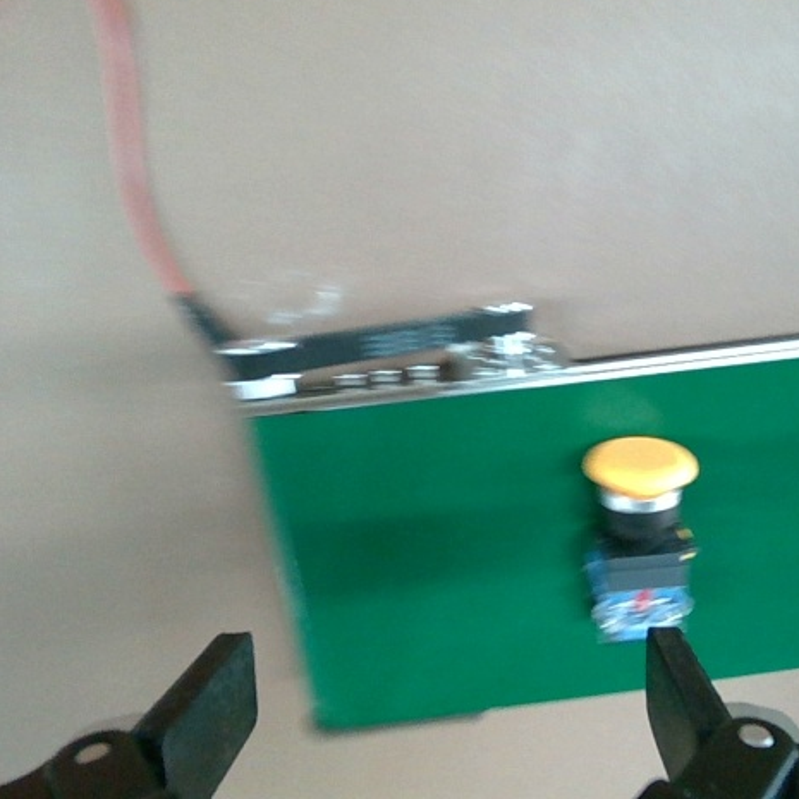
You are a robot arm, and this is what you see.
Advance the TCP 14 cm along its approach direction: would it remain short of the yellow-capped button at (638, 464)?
no
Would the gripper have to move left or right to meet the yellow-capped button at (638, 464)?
right
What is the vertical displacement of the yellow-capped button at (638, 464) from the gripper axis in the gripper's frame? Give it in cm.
2.6 cm up
